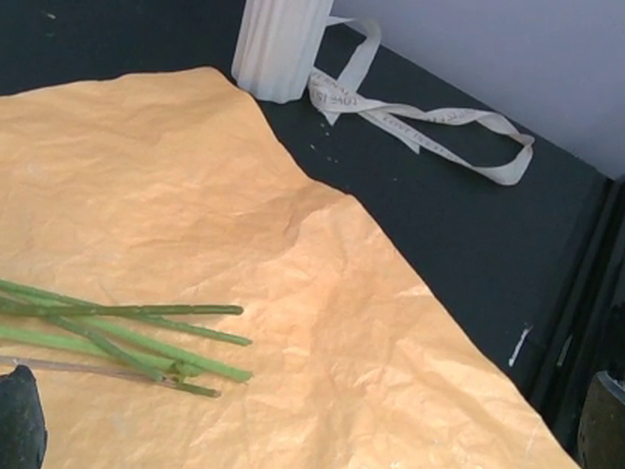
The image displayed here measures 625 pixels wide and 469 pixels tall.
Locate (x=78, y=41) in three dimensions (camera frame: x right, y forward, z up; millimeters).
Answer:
(-237, 585, 195)

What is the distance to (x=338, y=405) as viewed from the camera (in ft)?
1.27

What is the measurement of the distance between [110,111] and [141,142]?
0.165ft

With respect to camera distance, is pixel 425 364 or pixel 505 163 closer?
pixel 425 364

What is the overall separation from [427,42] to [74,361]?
2.042 feet

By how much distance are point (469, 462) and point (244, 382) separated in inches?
6.09

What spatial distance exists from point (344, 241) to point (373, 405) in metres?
0.13

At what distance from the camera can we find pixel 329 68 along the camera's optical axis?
2.238 feet

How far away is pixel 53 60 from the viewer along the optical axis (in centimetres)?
55.3

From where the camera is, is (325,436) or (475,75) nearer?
(325,436)

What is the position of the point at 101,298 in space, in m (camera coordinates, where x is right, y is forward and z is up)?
(-0.141, 0.394, -0.042)

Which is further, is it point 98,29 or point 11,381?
point 98,29

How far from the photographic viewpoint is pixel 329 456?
36.5 cm

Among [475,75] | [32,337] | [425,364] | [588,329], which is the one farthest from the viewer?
[475,75]

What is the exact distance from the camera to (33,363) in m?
0.35

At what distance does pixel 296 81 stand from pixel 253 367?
316mm

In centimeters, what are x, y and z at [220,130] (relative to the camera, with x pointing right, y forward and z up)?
(-8.5, 53.8, 9.6)

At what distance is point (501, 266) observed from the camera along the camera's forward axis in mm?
530

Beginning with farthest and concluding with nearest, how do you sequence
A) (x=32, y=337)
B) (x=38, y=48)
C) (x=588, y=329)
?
(x=38, y=48)
(x=588, y=329)
(x=32, y=337)

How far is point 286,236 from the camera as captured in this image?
46.2 cm

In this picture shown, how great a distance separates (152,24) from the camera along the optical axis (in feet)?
2.11

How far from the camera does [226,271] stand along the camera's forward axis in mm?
430

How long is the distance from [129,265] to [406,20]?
1.794ft
